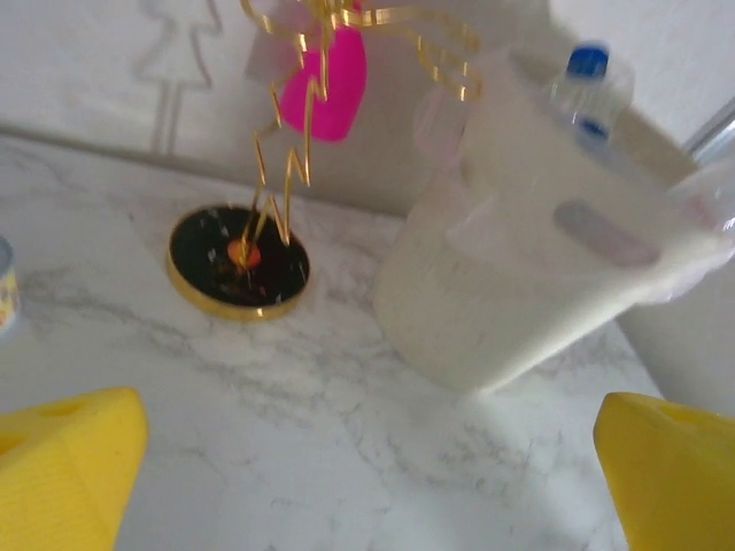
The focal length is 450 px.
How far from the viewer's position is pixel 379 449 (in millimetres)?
433

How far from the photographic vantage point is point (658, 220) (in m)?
0.322

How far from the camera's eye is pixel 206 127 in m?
0.545

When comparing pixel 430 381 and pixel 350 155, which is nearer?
pixel 430 381

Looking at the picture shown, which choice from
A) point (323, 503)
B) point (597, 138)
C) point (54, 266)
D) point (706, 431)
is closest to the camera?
point (706, 431)

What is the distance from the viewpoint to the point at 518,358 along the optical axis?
476 mm

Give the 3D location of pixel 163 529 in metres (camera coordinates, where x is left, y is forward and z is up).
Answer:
(0.145, 0.319, -0.184)

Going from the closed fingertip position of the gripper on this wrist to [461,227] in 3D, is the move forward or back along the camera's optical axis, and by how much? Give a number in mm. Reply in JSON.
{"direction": "forward", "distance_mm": 273}

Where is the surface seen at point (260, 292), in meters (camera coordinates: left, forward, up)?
(0.110, 0.467, -0.019)

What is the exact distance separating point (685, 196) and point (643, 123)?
0.220 meters

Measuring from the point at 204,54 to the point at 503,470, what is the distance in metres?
0.548

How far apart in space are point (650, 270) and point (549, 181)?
0.117m

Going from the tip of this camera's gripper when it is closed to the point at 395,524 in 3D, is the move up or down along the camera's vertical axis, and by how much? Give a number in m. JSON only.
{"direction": "down", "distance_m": 0.191}

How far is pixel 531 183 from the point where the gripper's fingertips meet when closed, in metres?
0.293

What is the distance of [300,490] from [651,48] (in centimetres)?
67.8

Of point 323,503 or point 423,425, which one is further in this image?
point 423,425

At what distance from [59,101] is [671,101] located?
0.815m

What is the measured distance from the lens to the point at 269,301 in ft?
1.525

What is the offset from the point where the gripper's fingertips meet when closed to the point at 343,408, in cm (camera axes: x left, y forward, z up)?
(2.3, 35.0, -10.4)

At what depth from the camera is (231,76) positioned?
50.1 centimetres

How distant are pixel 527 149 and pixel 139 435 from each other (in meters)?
0.322

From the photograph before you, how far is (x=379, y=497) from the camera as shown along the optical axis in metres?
0.402

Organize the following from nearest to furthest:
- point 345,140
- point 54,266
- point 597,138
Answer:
point 597,138, point 54,266, point 345,140

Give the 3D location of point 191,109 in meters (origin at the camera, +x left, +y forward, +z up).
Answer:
(0.204, 0.522, 0.192)

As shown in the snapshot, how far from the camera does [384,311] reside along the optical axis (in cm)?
53.0

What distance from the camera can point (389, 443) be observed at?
441 millimetres

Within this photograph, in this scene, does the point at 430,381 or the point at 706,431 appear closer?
the point at 706,431
